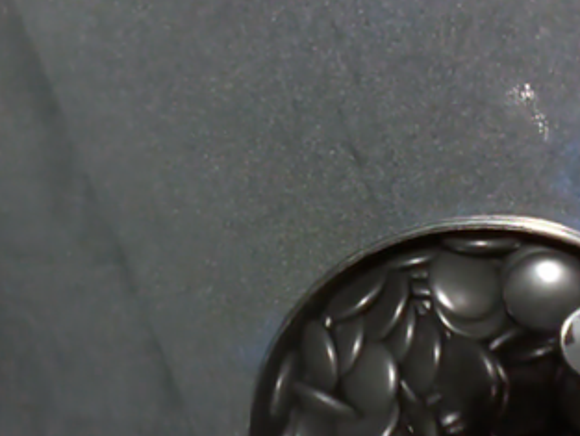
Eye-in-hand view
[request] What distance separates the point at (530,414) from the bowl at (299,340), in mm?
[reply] roughly 66 mm
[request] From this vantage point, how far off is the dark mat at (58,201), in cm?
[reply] roughly 30.5 cm
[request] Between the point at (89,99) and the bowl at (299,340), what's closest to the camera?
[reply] the bowl at (299,340)
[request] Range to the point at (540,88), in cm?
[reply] roughly 25.9 cm
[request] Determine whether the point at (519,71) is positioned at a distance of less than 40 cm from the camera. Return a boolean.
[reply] true
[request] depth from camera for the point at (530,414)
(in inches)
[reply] roughly 8.7 in
